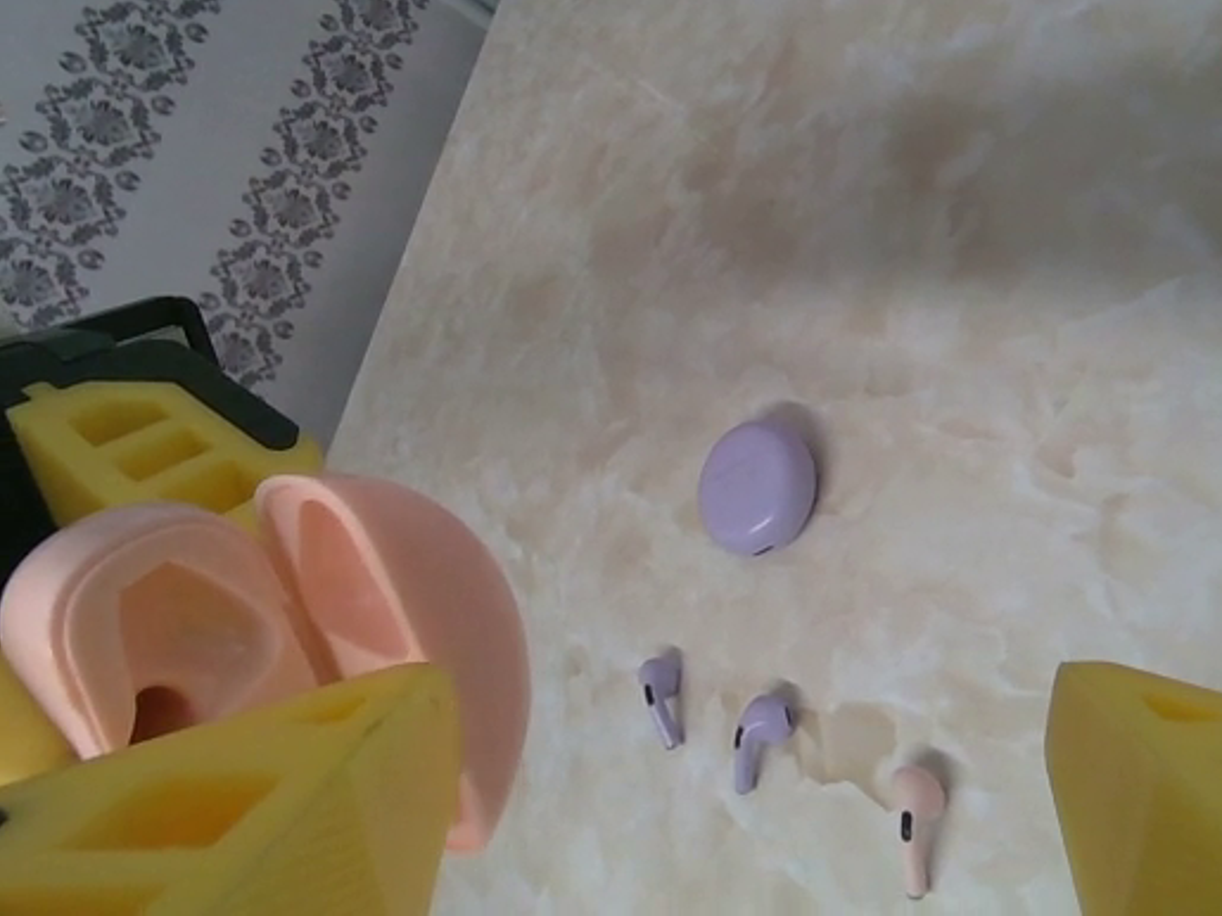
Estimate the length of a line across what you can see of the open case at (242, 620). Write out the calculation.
Actual size ~ 5.0 cm
Opposite edges: (20, 565), (527, 691)
Size in the image = sqrt((527 - 20)**2 + (691 - 565)**2) = 522 px
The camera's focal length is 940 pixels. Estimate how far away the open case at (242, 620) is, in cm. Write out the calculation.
Distance = focal length * actual size / size in the image = 940 * 5.0 / 522 = 9.0 cm
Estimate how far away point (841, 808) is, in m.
0.282
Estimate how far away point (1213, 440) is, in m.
0.244
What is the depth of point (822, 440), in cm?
34.1
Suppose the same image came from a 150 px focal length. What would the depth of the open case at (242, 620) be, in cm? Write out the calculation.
Distance = focal length * actual size / size in the image = 150 * 5.0 / 522 = 1.4 cm
